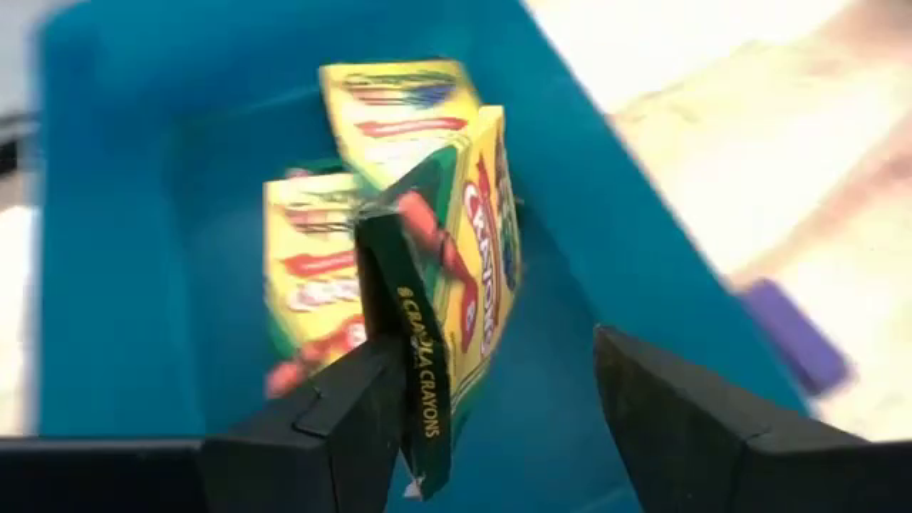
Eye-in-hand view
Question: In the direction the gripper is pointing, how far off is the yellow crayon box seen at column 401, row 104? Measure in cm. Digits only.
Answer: 13.4

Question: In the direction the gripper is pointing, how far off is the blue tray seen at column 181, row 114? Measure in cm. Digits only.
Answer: 14.4

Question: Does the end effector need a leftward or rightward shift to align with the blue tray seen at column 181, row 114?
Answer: left

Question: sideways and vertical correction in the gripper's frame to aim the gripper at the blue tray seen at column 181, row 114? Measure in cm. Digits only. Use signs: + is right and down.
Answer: [-15.0, -4.6]

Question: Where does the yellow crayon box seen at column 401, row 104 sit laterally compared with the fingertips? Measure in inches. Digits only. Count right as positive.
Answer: -1.5

